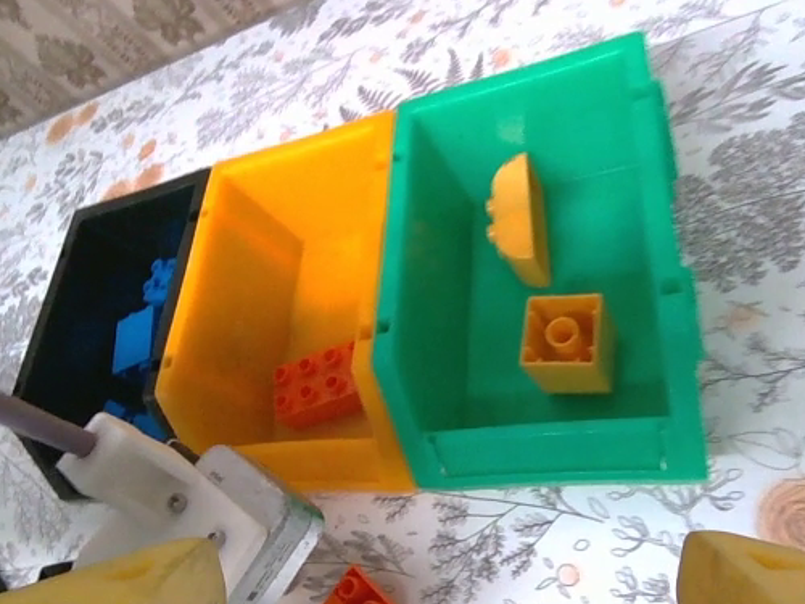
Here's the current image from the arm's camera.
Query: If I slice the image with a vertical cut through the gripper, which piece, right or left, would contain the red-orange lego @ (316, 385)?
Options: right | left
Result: left
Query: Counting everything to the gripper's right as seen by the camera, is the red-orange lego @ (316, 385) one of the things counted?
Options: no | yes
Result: no
